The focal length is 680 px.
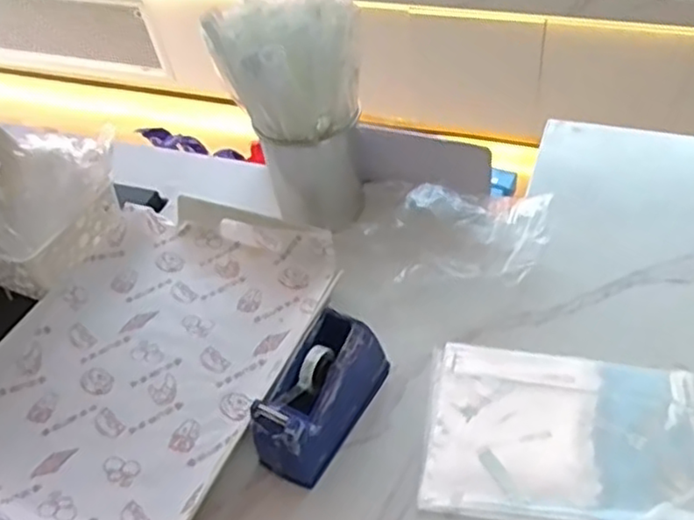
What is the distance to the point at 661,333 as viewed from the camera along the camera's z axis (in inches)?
25.43

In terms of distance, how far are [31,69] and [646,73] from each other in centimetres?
215.9

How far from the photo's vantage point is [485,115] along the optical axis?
6.865 ft

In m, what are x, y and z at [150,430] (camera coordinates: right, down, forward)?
(-0.179, 0.155, 0.631)

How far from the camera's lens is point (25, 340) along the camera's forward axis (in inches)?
26.72

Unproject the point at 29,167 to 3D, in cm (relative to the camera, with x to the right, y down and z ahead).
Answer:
(-33.0, -9.6, 72.0)

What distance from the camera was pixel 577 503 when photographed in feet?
1.78

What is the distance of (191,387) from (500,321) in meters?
0.31

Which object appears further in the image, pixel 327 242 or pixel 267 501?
pixel 327 242

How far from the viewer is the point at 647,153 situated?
2.711 ft

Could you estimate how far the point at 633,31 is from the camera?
1846mm

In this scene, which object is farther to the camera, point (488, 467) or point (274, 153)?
point (274, 153)

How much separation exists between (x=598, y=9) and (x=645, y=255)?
1.34 m

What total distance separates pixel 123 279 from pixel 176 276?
5.7 cm

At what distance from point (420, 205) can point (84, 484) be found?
41.7cm

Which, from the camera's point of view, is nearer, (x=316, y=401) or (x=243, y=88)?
(x=316, y=401)

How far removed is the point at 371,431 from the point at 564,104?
5.436 feet

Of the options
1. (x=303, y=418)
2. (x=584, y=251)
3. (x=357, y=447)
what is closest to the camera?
(x=303, y=418)

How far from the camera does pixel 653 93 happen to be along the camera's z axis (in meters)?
1.94

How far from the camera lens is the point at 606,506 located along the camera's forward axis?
53.5 centimetres

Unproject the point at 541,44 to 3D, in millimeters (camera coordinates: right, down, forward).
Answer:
(552, -614, 1918)

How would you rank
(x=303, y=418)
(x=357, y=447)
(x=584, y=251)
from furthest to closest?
1. (x=584, y=251)
2. (x=357, y=447)
3. (x=303, y=418)

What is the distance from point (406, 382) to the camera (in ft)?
2.09
